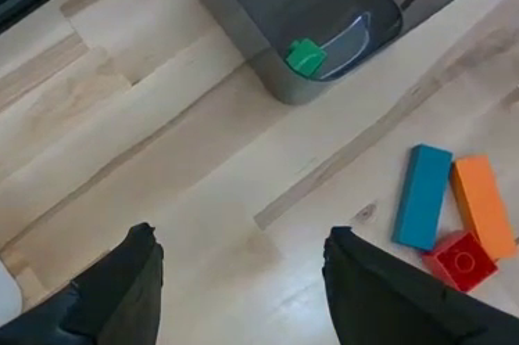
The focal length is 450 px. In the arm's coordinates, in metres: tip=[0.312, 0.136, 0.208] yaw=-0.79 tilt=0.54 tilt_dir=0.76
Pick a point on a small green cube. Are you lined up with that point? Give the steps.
Small green cube: at (305, 56)
Where the gripper would land: (215, 251)
Error right in the image ≈ 0.061 m
Error up in the image ≈ 0.130 m
Image right, in the arm's axes = (cos(yaw), sin(yaw)) = (cos(-0.79), sin(-0.79)) = (0.704, -0.710)
Image up, in the arm's axes = (-sin(yaw), cos(yaw)) = (0.710, 0.704)
Move = error right × image right + error up × image up = 0.061 × (0.704, -0.710) + 0.130 × (0.710, 0.704) = (0.135, 0.048) m
Target = tip + move = (0.312, 0.136) + (0.135, 0.048) = (0.447, 0.184) m
Distance to move = √(0.135² + 0.048²) = 0.143 m
Lined up (within 0.02 m)? 0.143 ≥ 0.02, so no
